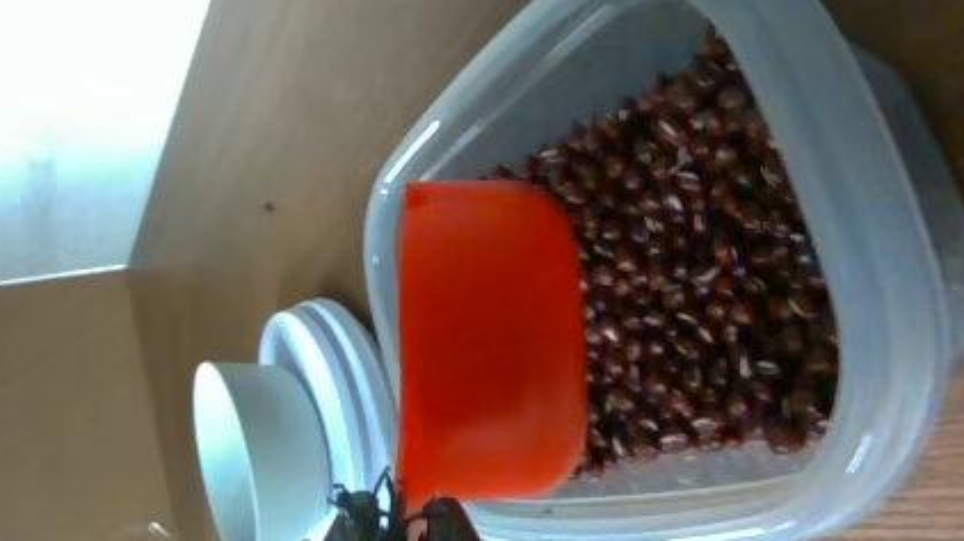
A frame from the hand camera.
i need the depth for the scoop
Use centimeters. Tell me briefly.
Depth: 11.4 cm.

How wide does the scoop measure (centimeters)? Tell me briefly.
Roughly 2.9 cm.

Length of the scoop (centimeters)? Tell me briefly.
around 5.2 cm

